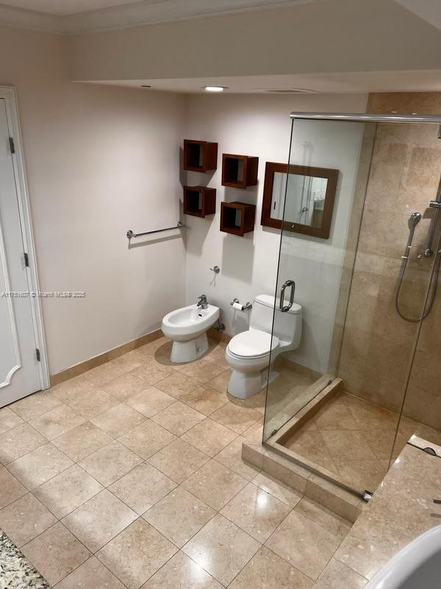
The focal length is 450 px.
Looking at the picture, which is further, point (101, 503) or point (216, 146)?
point (216, 146)

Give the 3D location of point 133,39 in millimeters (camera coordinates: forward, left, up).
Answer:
(2561, 499, 1459)

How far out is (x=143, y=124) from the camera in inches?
143

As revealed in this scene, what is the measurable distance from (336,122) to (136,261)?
211 centimetres

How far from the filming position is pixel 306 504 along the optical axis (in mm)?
2562

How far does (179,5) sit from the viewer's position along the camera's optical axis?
2186 millimetres

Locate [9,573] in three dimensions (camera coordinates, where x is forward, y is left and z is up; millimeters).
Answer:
(983, 463, -614)

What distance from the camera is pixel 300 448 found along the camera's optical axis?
2.81 metres

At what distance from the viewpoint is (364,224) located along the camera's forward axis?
2998 mm

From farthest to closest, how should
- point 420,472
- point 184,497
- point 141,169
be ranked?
point 141,169 > point 184,497 > point 420,472

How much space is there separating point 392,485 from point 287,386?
51.7 inches

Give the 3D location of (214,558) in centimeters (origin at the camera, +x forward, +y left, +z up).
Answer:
(222, 3, -131)

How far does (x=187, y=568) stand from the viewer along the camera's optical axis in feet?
7.10

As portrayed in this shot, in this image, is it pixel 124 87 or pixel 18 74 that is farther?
pixel 124 87

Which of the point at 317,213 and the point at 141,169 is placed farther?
the point at 141,169

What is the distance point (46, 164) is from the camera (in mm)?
3084

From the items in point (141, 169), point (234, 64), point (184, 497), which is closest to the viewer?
point (234, 64)

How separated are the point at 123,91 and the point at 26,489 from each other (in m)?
2.82

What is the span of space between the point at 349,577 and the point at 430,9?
156 centimetres

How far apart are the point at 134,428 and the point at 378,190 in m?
2.29

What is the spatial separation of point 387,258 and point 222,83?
151 centimetres

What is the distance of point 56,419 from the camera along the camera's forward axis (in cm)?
320

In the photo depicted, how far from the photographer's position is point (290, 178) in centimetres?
270
